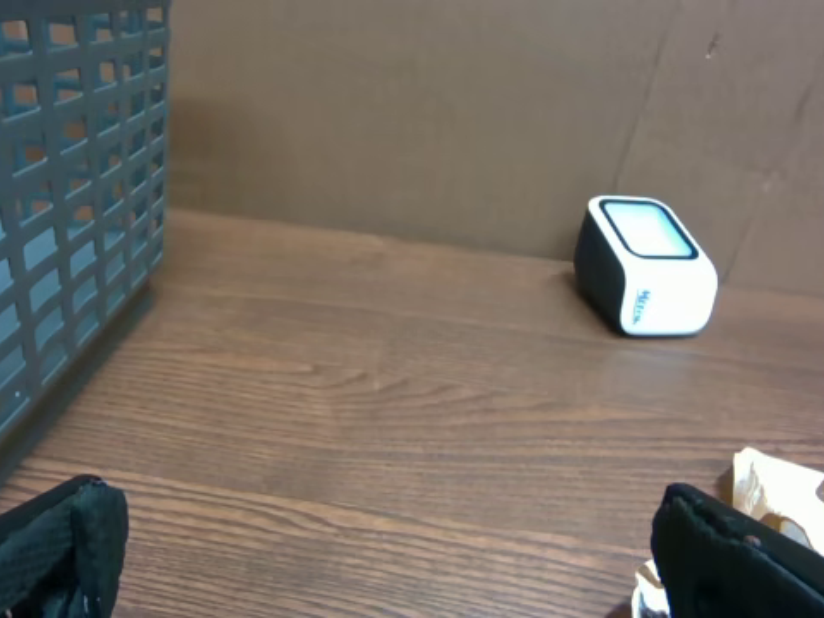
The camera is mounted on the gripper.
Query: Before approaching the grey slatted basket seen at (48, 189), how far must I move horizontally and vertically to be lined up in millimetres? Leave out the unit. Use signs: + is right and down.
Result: (-162, -7)
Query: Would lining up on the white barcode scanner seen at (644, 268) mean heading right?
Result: Yes
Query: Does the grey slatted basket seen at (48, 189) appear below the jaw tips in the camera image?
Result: No
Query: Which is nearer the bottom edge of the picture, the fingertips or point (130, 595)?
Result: Point (130, 595)
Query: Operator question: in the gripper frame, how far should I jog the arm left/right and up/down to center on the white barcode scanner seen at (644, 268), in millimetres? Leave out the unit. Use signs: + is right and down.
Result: (214, 99)
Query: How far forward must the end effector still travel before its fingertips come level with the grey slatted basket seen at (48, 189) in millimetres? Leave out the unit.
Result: 195
